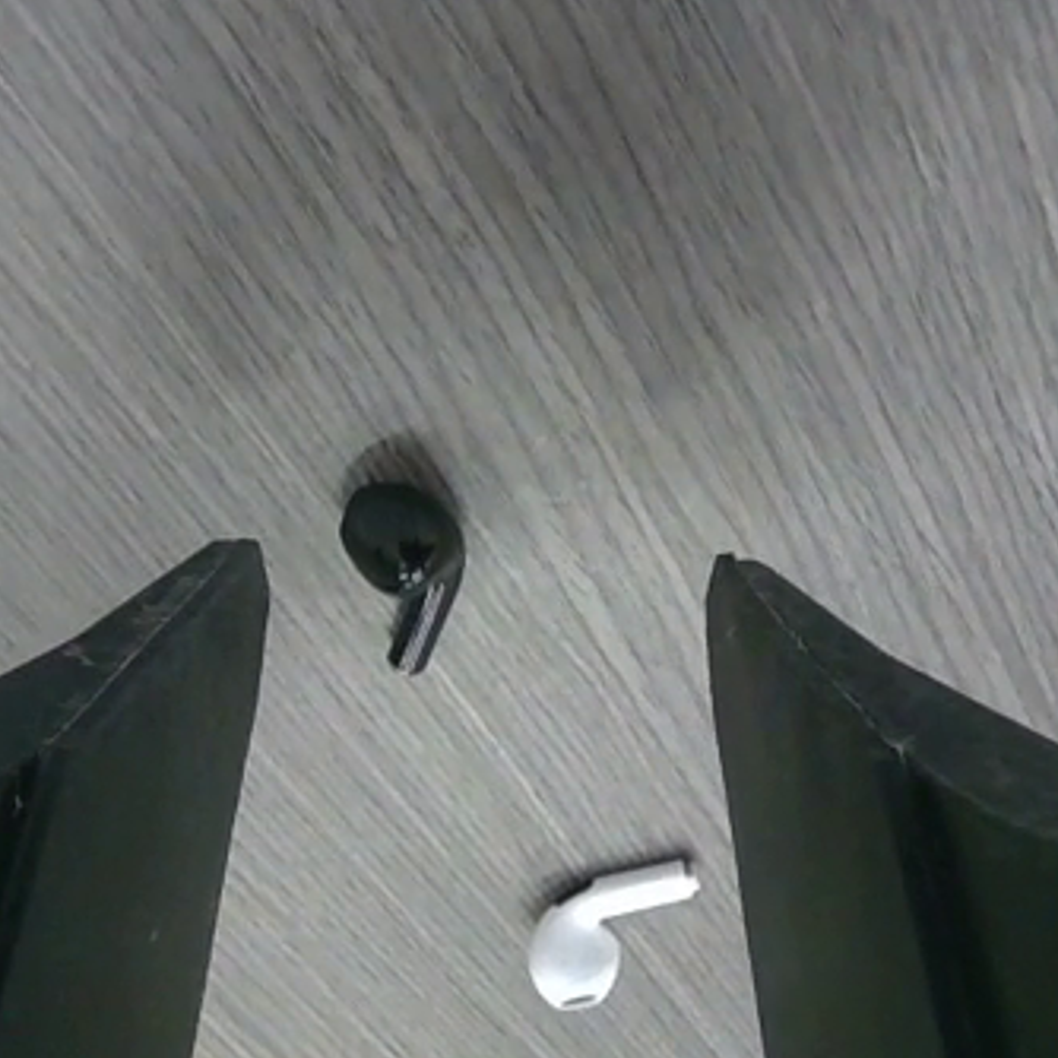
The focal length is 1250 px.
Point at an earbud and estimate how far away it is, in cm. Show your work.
Location: (571, 958)
Edges: (543, 993), (652, 865)
Size in the image = √((652 − 543)² + (993 − 865)²) = 168 px
Real size ≈ 2.9 cm
Distance = focal length × real size / size in the image = 1250 × 2.9 / 168 = 21.6 cm
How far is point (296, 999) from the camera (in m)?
0.23
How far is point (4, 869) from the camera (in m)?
0.06
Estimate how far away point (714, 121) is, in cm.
15.0
